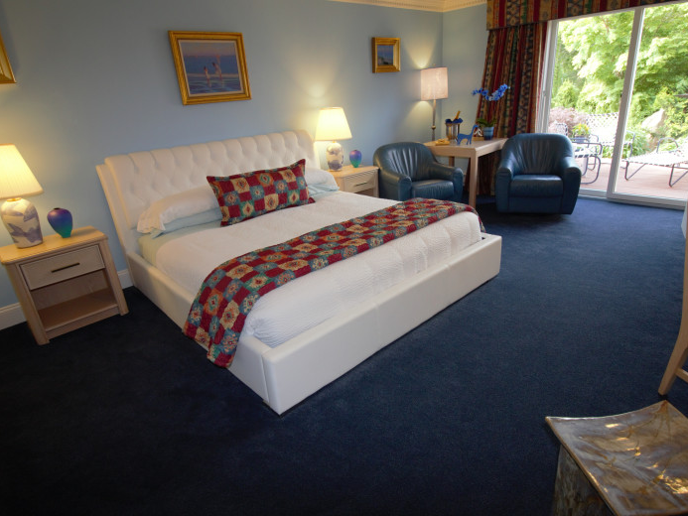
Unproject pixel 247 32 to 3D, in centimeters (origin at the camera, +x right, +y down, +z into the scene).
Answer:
(-84, -197, 357)

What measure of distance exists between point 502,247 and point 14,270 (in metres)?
3.62

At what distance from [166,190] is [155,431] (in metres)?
1.91

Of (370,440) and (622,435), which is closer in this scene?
(622,435)

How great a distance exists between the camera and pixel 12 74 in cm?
262

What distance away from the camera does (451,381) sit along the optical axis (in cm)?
207

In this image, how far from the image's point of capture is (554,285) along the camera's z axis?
295cm

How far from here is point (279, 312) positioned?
182 cm

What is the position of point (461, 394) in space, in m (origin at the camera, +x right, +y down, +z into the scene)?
(0.57, 0.67, 1.98)

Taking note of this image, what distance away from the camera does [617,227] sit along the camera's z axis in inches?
155

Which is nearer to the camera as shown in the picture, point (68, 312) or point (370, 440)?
point (370, 440)

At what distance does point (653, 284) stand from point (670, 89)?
8.90ft

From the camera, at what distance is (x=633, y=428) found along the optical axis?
112 centimetres

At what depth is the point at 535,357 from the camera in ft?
7.22

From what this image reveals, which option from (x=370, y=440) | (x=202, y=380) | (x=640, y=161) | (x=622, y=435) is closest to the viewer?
(x=622, y=435)

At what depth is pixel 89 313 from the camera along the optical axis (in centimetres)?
287

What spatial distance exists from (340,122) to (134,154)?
1902mm

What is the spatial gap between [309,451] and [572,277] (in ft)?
7.81

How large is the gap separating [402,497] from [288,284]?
99cm

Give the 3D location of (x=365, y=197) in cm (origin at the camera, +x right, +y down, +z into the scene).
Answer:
(18, -50, 339)

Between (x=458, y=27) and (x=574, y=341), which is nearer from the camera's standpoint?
(x=574, y=341)

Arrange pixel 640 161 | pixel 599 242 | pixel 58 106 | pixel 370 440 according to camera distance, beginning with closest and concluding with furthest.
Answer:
pixel 370 440
pixel 58 106
pixel 599 242
pixel 640 161

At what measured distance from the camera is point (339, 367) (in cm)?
206
